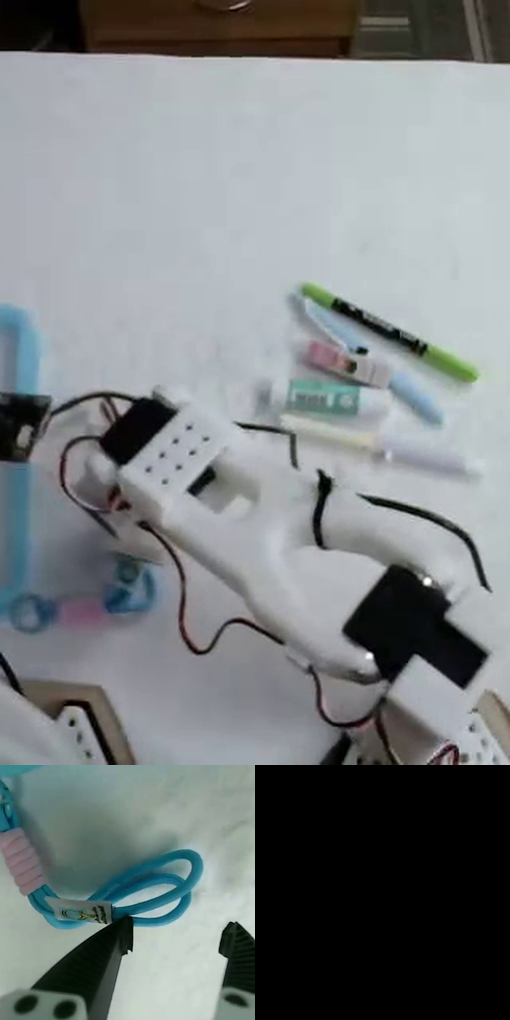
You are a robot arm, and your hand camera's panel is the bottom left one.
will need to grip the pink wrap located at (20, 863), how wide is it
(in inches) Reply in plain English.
The true width of the pink wrap located at (20, 863) is 0.7 in.
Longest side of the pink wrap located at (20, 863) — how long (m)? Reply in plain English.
Lengthwise, the pink wrap located at (20, 863) comes in at around 0.032 m.
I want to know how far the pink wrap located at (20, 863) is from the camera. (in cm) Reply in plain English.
The pink wrap located at (20, 863) is at a depth of 12.9 cm.
